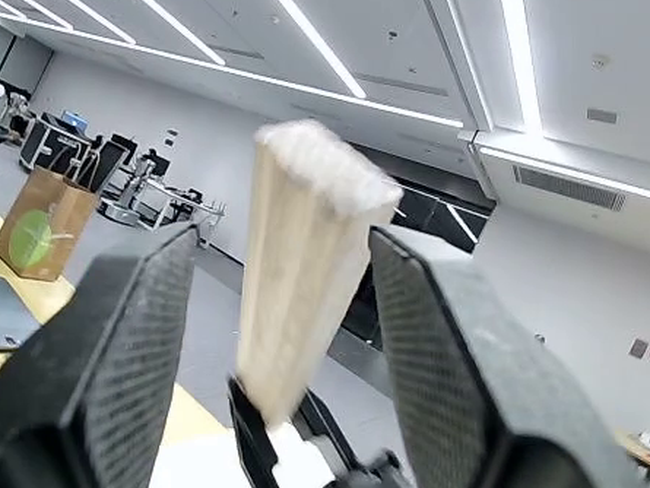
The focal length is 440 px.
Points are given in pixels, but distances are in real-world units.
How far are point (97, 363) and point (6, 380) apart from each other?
0.011 metres

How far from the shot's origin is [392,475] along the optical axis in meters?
0.234

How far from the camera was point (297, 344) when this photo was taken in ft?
0.613

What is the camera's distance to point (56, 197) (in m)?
1.142

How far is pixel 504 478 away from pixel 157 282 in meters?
0.057

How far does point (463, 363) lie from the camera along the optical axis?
62 millimetres

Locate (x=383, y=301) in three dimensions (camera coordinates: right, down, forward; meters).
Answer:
(0.012, 0.012, 0.094)

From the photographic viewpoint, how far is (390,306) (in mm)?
90

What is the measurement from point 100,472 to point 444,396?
0.049 m

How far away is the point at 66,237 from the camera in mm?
1187

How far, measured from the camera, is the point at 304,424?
0.252 meters

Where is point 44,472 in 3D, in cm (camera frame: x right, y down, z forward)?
(-3.3, 2.7, 5.1)

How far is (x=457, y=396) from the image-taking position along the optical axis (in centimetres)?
6.4

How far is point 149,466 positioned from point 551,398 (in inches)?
2.49

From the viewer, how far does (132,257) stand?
2.87 inches

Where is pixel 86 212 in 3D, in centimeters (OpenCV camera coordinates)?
(-68.5, -9.0, 121.6)
